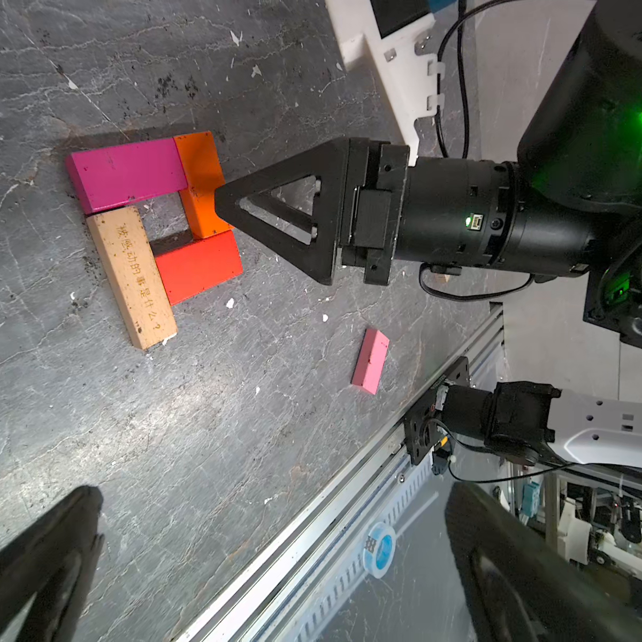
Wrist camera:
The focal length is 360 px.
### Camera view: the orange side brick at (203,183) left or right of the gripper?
From the hand's current position, the orange side brick at (203,183) is to the left.

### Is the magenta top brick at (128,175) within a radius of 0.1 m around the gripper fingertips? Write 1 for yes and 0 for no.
0

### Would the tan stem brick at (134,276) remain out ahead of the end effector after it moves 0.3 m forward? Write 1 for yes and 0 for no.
0

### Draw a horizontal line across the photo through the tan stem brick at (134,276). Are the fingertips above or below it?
The fingertips appear below the tan stem brick at (134,276) in the photo.

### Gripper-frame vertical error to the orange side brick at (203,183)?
The up/down move of the end effector in its own frame that lines it up with the orange side brick at (203,183) is 0.050 m up.

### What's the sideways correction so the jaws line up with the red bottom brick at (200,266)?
The left/right gap between the gripper fingers and the red bottom brick at (200,266) measures 0.048 m left.

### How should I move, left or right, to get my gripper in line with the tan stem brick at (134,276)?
To center on the tan stem brick at (134,276), the arm must translate left.

